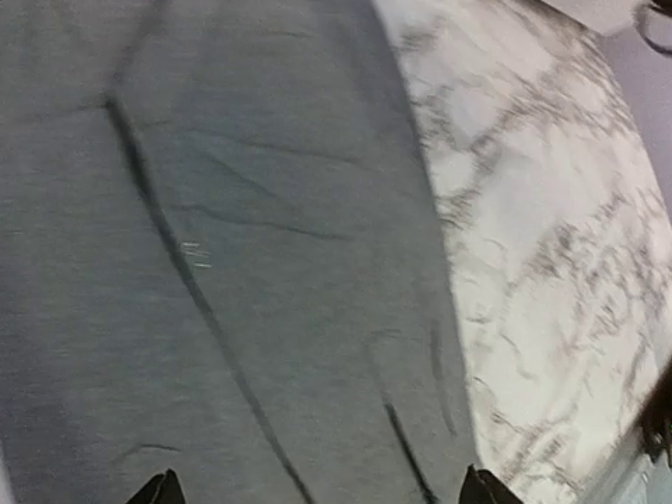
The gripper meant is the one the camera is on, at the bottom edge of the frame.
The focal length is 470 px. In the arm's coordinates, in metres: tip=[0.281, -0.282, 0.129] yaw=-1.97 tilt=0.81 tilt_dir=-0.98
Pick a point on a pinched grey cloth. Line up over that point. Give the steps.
Pinched grey cloth: pixel (205, 259)
Spot straight below the gripper: (189, 428)
Error right in the image ≈ 0.007 m
Error up in the image ≈ 0.077 m
Image right, in the arm's axes = (cos(yaw), sin(yaw)) = (cos(-1.97), sin(-1.97)) = (-0.389, -0.921)
Image up, in the arm's axes = (-sin(yaw), cos(yaw)) = (0.921, -0.389)
Move = error right * image right + error up * image up = 0.007 * (-0.389, -0.921) + 0.077 * (0.921, -0.389) = (0.068, -0.036) m
New position = tip + move = (0.281, -0.282) + (0.068, -0.036) = (0.349, -0.318) m
Distance to move = sqrt(0.068^2 + (-0.036)^2) = 0.077 m
Lined up before moving (within 0.02 m)? 0.077 >= 0.02, so no
